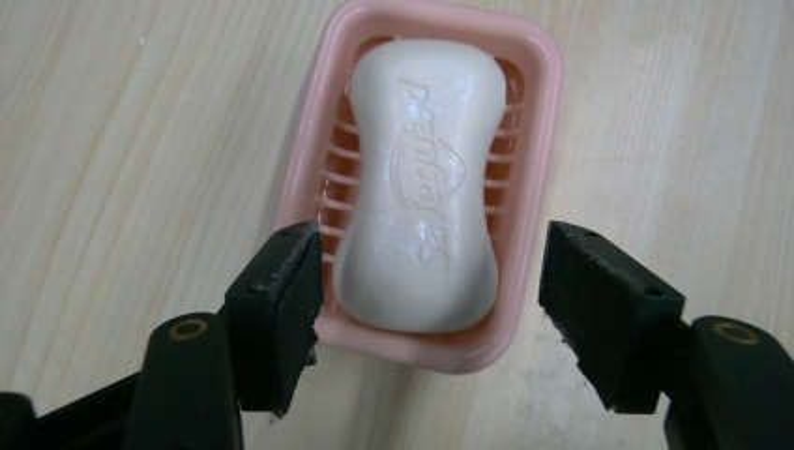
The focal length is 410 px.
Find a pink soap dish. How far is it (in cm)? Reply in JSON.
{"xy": [371, 23], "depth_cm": 14.7}
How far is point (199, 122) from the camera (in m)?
0.172
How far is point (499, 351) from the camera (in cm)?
12.7
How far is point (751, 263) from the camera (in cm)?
15.9
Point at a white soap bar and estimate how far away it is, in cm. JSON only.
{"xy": [414, 263], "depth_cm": 11.6}
